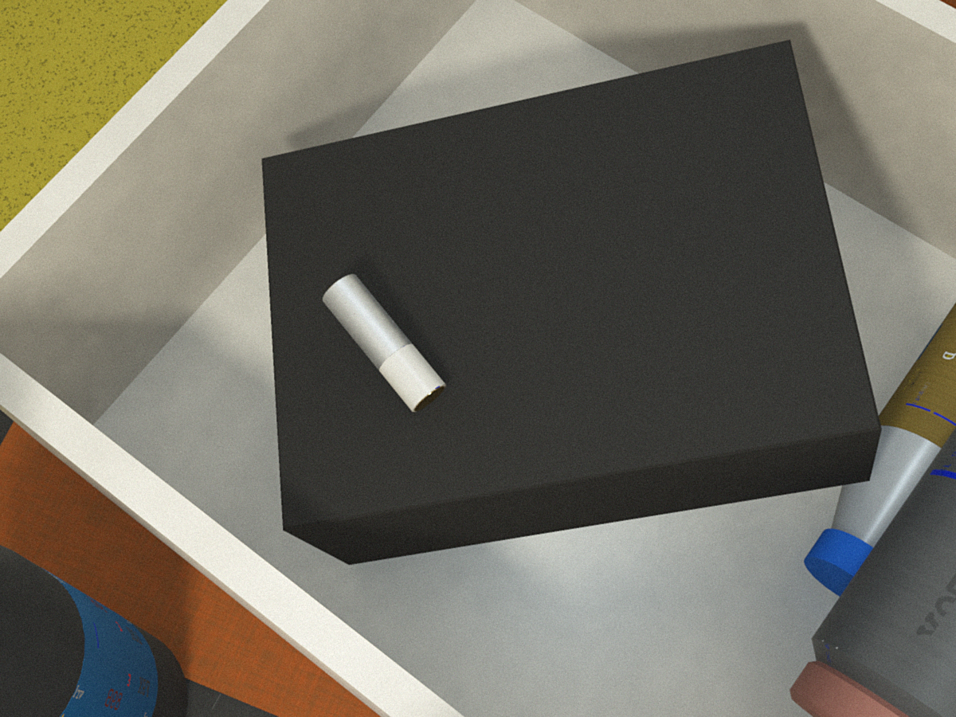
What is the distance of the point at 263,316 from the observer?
53.2 cm

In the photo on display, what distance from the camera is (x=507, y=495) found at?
0.41 metres

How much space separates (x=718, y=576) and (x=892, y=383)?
0.352ft

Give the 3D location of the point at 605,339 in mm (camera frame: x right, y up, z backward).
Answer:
(43, 6, -420)

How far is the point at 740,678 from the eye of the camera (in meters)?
0.47

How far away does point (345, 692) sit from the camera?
1.557ft

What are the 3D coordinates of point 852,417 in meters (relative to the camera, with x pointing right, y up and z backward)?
(0.116, -0.018, -0.393)

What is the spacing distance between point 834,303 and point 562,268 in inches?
3.56

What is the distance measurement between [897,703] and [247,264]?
31.3 centimetres

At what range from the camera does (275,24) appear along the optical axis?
461 millimetres

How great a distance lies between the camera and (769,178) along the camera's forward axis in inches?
16.75

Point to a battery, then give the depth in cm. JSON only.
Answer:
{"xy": [383, 342], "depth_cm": 41.8}

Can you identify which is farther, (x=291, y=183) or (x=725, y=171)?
(x=291, y=183)

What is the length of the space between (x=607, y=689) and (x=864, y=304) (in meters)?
0.19

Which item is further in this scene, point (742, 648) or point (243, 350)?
point (243, 350)

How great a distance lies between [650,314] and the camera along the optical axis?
0.42 metres

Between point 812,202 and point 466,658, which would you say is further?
point 466,658

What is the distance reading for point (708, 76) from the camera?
0.44 m
